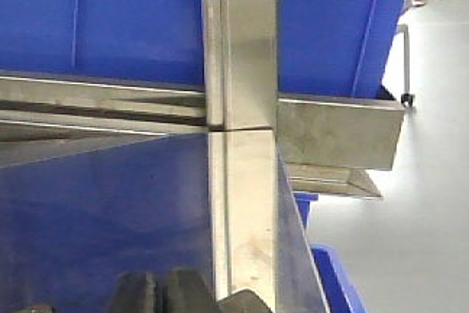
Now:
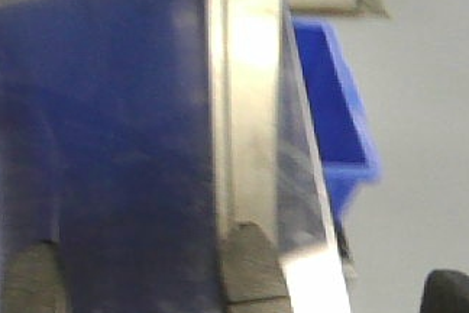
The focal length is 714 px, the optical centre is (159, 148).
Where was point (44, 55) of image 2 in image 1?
[56, 183]
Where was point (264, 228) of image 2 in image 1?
[261, 296]
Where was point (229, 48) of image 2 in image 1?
[228, 179]
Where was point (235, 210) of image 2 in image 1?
[233, 288]
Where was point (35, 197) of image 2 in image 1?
[37, 278]
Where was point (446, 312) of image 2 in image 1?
on the gripper
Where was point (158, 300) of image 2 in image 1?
out of view
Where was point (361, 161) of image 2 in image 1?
out of view
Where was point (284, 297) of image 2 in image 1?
out of view
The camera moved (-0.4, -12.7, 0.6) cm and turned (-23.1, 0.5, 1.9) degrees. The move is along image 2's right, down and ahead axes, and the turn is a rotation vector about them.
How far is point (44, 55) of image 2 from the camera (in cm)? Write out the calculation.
In image 1: (56, 183)
Lens distortion: small
Without the rotation = (56, 183) rotated by (23.1, -0.5, -1.9) degrees = (39, -112)
Disparity in y = -112 - 55 = -167 px
Pixels from centre = -112 - 148 = -260 px
Depth = (focal length * move down - pixels from centre * move ahead) / disparity = (714 * (-12.7) - (-260) * 0.6) / (-167) = (-9067.8 - (-156)) / (-167) = -8911.8 / (-167) = 53.4 cm
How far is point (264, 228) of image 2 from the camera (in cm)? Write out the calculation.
In image 1: (261, 296)
Lens distortion: small
Without the rotation = (261, 296) rotated by (23.1, -0.5, -1.9) degrees = (255, 1)
Disparity in y = 1 - 228 = -227 px
Pixels from centre = 1 - 148 = -147 px
Depth = (focal length * move down - pixels from centre * move ahead) / disparity = (714 * (-12.7) - (-147) * 0.6) / (-227) = (-9067.8 - (-88.2)) / (-227) = -8979.6 / (-227) = 39.6 cm
